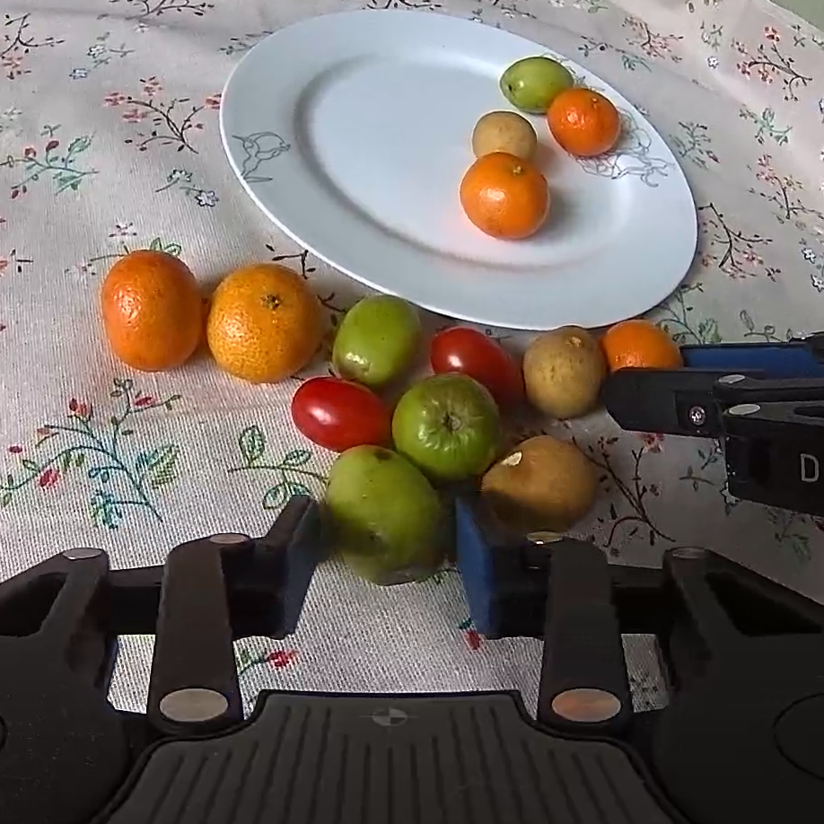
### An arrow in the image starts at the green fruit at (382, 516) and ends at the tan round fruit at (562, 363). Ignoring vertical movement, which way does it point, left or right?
right

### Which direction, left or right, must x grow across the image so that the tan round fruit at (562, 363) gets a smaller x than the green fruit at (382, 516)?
left

